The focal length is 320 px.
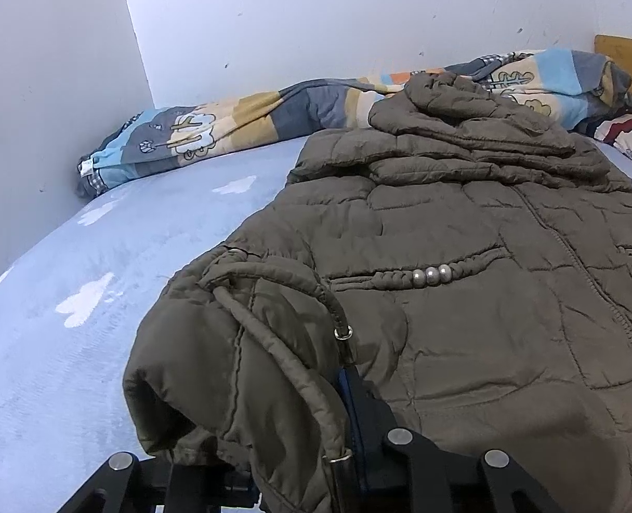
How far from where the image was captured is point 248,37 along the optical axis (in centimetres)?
98.9

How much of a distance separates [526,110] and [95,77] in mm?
1212

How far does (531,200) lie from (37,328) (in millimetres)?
563

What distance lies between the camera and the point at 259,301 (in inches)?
3.80

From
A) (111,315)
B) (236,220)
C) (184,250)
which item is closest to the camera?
(111,315)

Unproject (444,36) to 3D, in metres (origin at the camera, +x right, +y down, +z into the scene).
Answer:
(0.469, -0.827, 0.909)

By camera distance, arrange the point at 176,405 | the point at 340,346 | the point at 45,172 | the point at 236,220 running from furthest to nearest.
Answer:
the point at 45,172 > the point at 236,220 > the point at 340,346 > the point at 176,405

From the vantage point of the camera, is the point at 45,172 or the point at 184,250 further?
the point at 45,172

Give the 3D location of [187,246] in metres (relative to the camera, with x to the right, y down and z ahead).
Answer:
(-0.146, -0.014, 0.348)

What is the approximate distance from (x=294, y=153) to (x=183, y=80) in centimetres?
87.0

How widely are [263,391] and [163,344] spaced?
27mm

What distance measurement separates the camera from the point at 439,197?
273 mm

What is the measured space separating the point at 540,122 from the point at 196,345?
47.5 centimetres

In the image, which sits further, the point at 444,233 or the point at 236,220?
the point at 236,220

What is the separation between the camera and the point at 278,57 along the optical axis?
1031mm

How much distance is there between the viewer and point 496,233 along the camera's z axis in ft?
0.708

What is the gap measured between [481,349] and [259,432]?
12.7 centimetres

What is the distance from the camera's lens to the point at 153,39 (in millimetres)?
985

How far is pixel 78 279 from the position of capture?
0.351 meters

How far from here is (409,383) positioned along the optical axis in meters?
0.144

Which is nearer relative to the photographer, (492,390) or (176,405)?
(176,405)

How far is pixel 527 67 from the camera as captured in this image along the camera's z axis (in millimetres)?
625

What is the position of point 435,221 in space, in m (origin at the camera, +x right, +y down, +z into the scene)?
(0.095, -0.029, 0.242)
